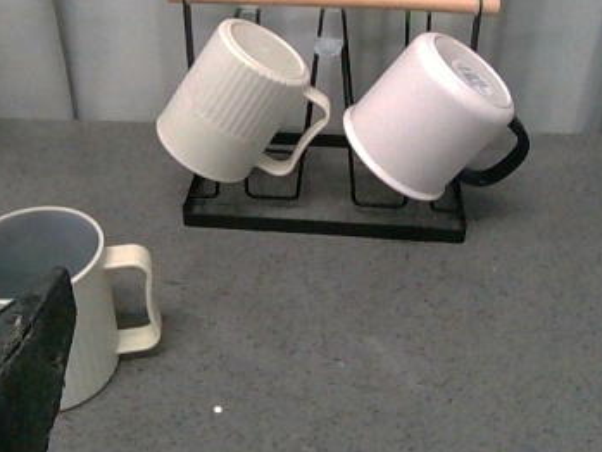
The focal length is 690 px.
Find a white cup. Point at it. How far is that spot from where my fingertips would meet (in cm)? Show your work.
Where the fingertips would meet: at (341, 284), depth ≈ 10.0 cm
White cup: at (437, 106), depth ≈ 45.2 cm
Forward = object depth - fingertip depth = 45.2 - 10.0 = 35.2 cm
Right of the fingertips ≈ 9.1 cm
Down from the fingertips ≈ -3.8 cm
Straight-line distance = √(forward² + right² + down²) = √(35.2² + 9.1² + (-3.8)²) = 36.6 cm
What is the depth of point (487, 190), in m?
0.602
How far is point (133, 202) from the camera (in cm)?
58.6
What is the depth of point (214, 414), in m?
0.406
